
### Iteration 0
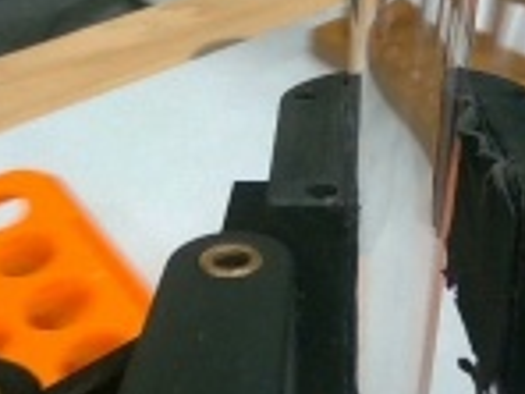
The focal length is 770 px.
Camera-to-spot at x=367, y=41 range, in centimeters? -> About 7.1 centimetres

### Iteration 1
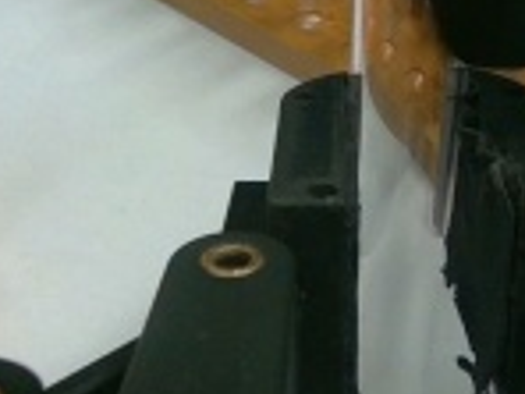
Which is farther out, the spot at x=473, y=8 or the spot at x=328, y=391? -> The spot at x=328, y=391
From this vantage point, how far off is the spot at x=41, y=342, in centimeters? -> About 22.1 centimetres
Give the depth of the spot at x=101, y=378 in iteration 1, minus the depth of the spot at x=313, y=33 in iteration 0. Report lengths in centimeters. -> -31.2 centimetres
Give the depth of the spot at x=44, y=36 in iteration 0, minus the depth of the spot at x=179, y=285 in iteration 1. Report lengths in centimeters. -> 158.7 centimetres

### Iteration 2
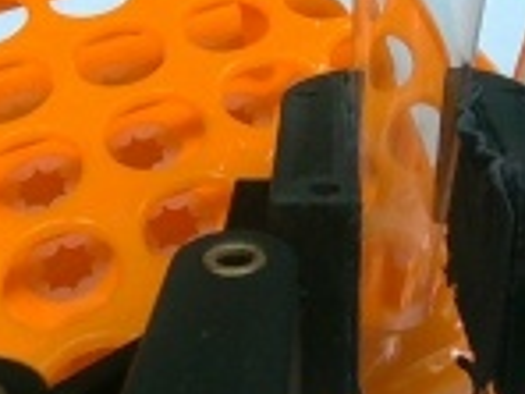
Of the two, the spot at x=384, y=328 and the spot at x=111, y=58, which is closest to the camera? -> The spot at x=384, y=328
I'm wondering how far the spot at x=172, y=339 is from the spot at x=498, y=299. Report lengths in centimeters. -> About 3.3 centimetres
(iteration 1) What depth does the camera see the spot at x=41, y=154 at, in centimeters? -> About 27.7 centimetres
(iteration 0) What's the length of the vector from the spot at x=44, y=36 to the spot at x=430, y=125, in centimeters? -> About 168.5 centimetres
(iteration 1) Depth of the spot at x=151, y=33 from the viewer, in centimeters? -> About 33.1 centimetres
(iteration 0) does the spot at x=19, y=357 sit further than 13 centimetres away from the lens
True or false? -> True
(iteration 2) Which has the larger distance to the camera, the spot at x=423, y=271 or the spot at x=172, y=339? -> The spot at x=423, y=271
